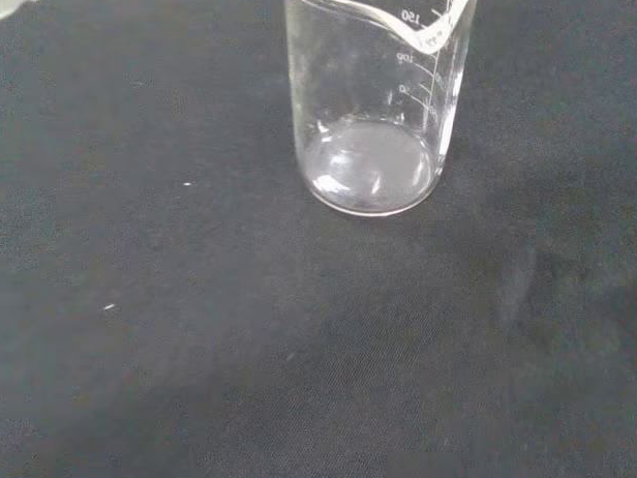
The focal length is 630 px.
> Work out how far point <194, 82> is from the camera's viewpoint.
32.2 cm
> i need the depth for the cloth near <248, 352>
22.9 cm
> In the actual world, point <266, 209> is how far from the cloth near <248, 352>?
6.9 cm
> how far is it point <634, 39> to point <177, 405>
30.2 cm
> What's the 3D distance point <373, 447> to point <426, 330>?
4.9 cm
